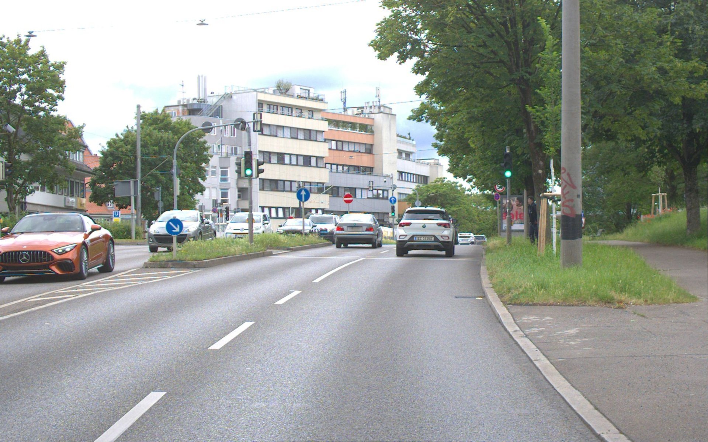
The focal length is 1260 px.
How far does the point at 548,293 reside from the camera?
18.7 metres

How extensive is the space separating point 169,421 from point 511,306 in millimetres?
10252

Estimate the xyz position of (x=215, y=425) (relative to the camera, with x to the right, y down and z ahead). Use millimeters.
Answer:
(-927, 1421, 8635)

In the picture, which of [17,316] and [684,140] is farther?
[684,140]

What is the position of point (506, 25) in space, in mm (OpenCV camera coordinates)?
(4208, -5154, 34263)

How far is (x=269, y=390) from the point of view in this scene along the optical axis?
10.2 meters

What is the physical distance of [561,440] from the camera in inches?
327

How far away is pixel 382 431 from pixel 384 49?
24.8 metres

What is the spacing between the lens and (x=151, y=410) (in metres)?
9.15

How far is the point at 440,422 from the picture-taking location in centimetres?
891

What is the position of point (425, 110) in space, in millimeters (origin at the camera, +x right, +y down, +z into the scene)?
(2666, -3812, 45733)

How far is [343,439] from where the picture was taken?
819cm

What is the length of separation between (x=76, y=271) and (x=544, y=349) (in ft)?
45.9

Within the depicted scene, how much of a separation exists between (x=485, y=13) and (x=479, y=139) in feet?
77.1

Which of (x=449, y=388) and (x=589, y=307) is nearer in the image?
(x=449, y=388)

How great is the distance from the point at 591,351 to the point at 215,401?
194 inches

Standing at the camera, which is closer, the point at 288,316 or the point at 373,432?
the point at 373,432

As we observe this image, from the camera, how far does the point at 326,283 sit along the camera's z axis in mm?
24332

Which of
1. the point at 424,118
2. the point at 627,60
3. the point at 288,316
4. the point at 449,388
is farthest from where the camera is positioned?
the point at 424,118

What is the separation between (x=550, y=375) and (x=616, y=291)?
7.38 meters

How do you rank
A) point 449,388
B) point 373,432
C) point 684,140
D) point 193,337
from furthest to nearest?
point 684,140, point 193,337, point 449,388, point 373,432

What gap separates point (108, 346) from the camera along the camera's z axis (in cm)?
1322

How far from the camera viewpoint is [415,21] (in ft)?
110
